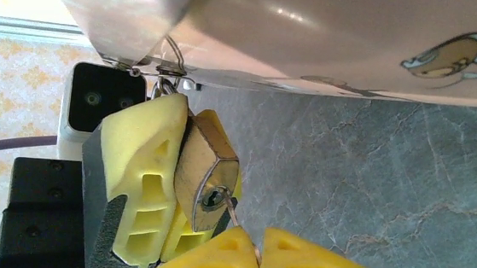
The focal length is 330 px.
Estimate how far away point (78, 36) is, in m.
0.83
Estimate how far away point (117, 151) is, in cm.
11.3
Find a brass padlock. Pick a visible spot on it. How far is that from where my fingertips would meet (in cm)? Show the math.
Where the fingertips would meet: at (263, 245), depth ≈ 9.3 cm
Brass padlock: at (208, 166), depth ≈ 9.9 cm
Ahead = object depth - fingertip depth = 9.9 - 9.3 = 0.6 cm
Right of the fingertips ≈ -1.6 cm
Down from the fingertips ≈ -2.2 cm
Straight-line distance = √(ahead² + right² + down²) = √(0.6² + (-1.6)² + (-2.2)²) = 2.8 cm
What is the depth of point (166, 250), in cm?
13.1
